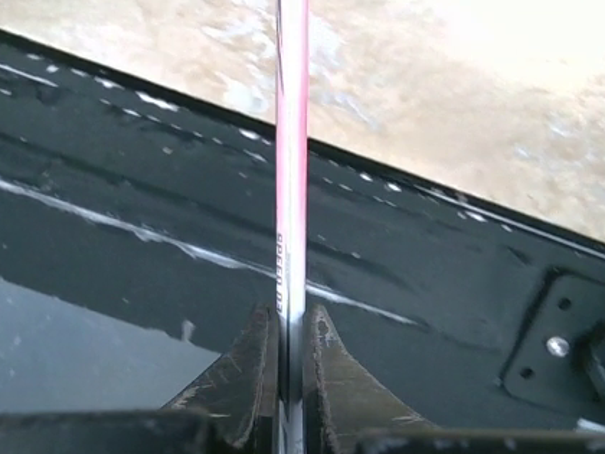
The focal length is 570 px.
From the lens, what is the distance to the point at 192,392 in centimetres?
8.9

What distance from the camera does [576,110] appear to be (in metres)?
0.260

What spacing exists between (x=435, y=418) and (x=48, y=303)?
0.209 meters

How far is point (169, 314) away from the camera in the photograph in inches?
11.11

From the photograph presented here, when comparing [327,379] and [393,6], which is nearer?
[327,379]

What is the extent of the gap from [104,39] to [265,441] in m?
0.234

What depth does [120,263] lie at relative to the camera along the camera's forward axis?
27.5cm

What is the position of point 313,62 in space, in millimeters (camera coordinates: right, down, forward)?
(5, -73, 256)

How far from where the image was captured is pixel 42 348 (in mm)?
289

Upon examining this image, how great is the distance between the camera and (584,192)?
0.270 meters

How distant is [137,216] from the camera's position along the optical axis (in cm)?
27.1

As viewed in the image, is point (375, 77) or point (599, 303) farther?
point (599, 303)

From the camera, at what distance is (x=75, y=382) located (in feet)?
0.964

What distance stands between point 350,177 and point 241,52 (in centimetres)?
7.5

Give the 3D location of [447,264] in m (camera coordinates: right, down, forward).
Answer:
(0.070, 0.018, 0.276)

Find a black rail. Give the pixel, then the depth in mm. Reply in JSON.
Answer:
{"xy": [43, 172], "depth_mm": 267}

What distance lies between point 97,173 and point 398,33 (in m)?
0.152

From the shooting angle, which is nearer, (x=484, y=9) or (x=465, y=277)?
(x=484, y=9)
